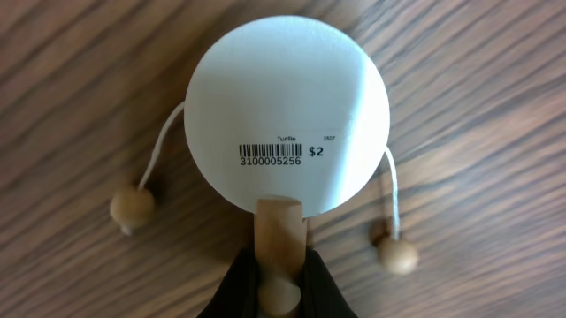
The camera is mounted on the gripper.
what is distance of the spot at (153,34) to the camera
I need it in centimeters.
7
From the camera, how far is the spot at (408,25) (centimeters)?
7
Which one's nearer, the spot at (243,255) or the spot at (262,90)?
spot at (262,90)
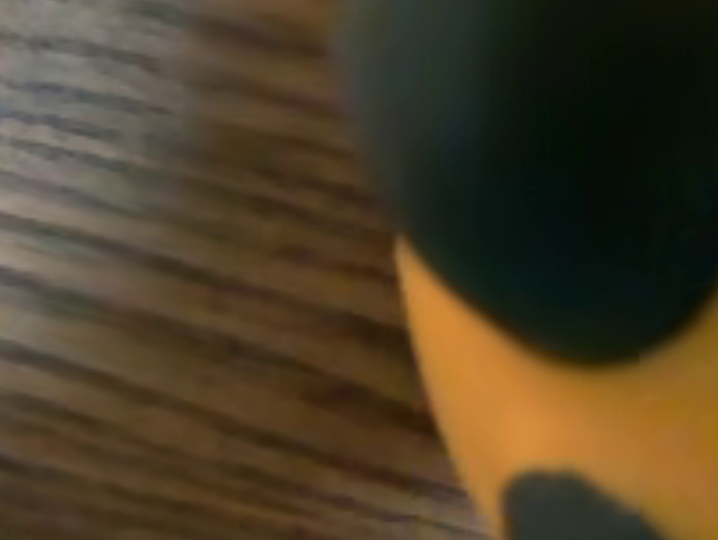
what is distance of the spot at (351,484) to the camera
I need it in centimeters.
9
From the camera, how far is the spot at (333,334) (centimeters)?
9
